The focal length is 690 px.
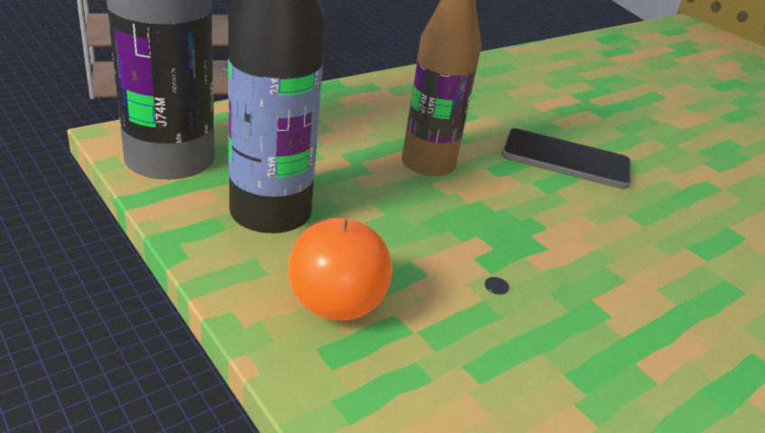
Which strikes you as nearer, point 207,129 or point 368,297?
point 368,297

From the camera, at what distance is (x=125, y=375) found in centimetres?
137.1

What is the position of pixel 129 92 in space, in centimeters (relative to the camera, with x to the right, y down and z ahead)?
(-22.6, -11.1, 61.8)

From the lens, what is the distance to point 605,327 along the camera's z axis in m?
0.570

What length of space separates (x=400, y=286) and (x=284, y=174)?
0.136m

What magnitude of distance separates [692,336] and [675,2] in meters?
3.367

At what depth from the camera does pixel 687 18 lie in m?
1.314

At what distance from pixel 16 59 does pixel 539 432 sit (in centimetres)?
250.8

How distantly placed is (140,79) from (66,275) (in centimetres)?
113.0

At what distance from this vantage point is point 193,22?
59.3 centimetres

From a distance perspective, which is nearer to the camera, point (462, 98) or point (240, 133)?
point (240, 133)

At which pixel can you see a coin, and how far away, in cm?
(496, 285), 59.3 cm

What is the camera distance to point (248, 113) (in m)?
0.552

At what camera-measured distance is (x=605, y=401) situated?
0.504 m

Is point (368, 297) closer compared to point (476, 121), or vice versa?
point (368, 297)

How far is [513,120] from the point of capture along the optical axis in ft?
2.835

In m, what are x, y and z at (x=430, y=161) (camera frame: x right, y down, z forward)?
(0.050, -0.058, 0.721)

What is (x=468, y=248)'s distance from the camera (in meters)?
0.635
